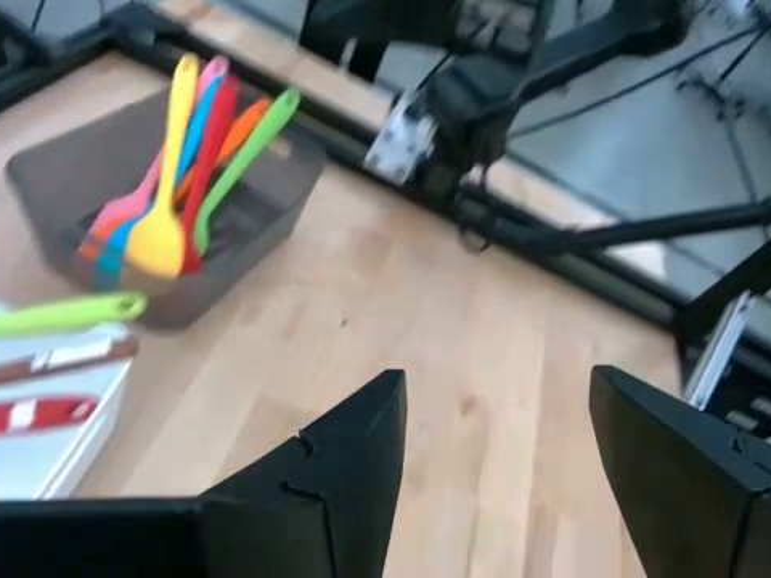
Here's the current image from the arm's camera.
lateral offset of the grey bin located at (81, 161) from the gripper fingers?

Left: 276mm.

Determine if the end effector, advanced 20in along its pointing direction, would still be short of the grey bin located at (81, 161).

No.

